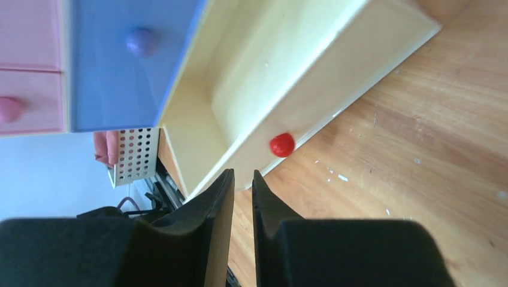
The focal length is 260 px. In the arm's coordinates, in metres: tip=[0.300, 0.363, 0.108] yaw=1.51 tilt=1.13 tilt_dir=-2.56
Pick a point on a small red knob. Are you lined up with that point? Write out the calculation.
Small red knob: at (283, 144)
Going straight down, the gripper lands at: (331, 163)
Gap right in the picture ~ -0.012 m
Gap up in the picture ~ 0.015 m
Picture right, in the arm's axes = (cos(yaw), sin(yaw)) = (cos(1.51), sin(1.51)) = (0.061, 0.998)
Picture up, in the arm's axes = (-sin(yaw), cos(yaw)) = (-0.998, 0.061)
Move = gap right * picture right + gap up * picture up = -0.012 * (0.061, 0.998) + 0.015 * (-0.998, 0.061) = (-0.016, -0.011) m
New position = tip + move = (0.300, 0.363) + (-0.016, -0.011) = (0.284, 0.352) m
Distance to move = sqrt((-0.016)**2 + (-0.011)**2) = 0.019 m
Lined up (within 0.02 m)? 0.019 < 0.02, so yes
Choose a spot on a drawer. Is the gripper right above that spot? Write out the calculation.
Drawer: at (29, 16)
Going straight down, the gripper lands at: (331, 163)
Gap right in the picture ~ -0.067 m
Gap up in the picture ~ 0.088 m
Picture right, in the arm's axes = (cos(yaw), sin(yaw)) = (cos(1.51), sin(1.51)) = (0.061, 0.998)
Picture up, in the arm's axes = (-sin(yaw), cos(yaw)) = (-0.998, 0.061)
Move = gap right * picture right + gap up * picture up = -0.067 * (0.061, 0.998) + 0.088 * (-0.998, 0.061) = (-0.092, -0.061) m
New position = tip + move = (0.300, 0.363) + (-0.092, -0.061) = (0.208, 0.302) m
Distance to move = sqrt((-0.092)**2 + (-0.061)**2) = 0.110 m
Lined up (within 0.02 m)? 0.110 >= 0.02, so no
